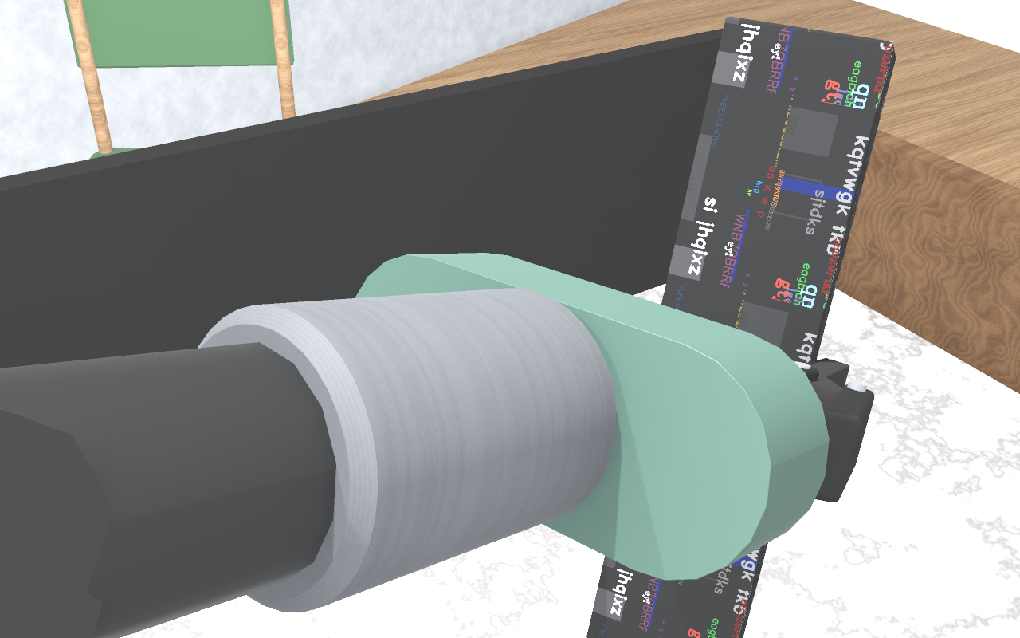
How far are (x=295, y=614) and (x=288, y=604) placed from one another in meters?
0.45

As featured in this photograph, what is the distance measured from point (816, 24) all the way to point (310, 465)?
15.618 ft

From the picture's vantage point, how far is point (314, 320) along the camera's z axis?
0.16 m

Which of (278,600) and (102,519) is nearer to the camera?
(102,519)

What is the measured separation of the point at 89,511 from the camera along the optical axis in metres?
0.12

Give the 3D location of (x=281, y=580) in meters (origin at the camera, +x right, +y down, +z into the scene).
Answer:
(-0.036, 0.042, 0.162)

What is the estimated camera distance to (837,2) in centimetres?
479.8

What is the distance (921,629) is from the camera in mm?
594

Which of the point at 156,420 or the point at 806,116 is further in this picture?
the point at 806,116

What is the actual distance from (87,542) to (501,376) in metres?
0.08

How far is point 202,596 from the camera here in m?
0.14

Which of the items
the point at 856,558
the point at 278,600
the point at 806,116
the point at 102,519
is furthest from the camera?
the point at 856,558

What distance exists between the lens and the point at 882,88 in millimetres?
269

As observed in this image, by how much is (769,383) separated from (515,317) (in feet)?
0.17

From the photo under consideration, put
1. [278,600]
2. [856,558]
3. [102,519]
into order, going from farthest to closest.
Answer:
[856,558] > [278,600] > [102,519]

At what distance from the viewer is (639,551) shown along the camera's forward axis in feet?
0.69

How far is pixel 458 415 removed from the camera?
0.17m

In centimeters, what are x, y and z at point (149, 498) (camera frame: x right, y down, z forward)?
(-4.6, 2.3, 13.0)

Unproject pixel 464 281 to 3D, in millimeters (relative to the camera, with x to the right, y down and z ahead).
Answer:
(-10, -9, 234)

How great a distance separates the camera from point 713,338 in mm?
210

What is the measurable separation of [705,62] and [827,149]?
26.19 inches

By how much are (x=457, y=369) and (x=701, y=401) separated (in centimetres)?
5.3

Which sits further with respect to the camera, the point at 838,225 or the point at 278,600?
the point at 838,225
